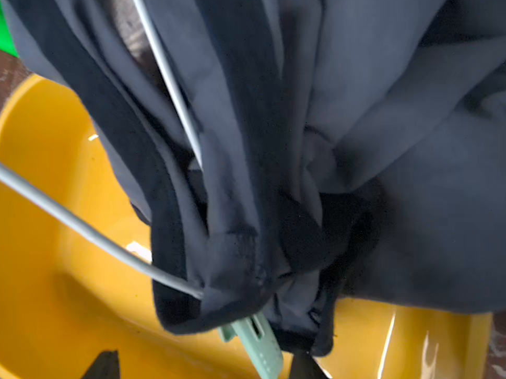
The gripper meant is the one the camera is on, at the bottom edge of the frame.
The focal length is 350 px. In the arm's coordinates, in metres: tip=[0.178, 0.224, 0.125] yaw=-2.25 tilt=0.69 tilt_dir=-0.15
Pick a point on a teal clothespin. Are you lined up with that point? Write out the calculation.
Teal clothespin: at (259, 348)
Where the gripper would land, going straight down: (257, 311)
Offset right in the image ≈ 0.000 m
Offset up in the image ≈ -0.014 m
Image right, in the arm's axes = (cos(yaw), sin(yaw)) = (cos(-2.25), sin(-2.25)) = (-0.628, -0.778)
Image up, in the arm's axes = (-sin(yaw), cos(yaw)) = (0.778, -0.628)
Move = offset right · image right + offset up · image up = 0.000 · (-0.628, -0.778) + (-0.014) · (0.778, -0.628) = (-0.011, 0.009) m
New position = tip + move = (0.178, 0.224) + (-0.011, 0.009) = (0.167, 0.233) m
Length of the move = √((-0.011)² + 0.009²) = 0.014 m
Lined up (within 0.02 m)? 0.014 < 0.02, so yes
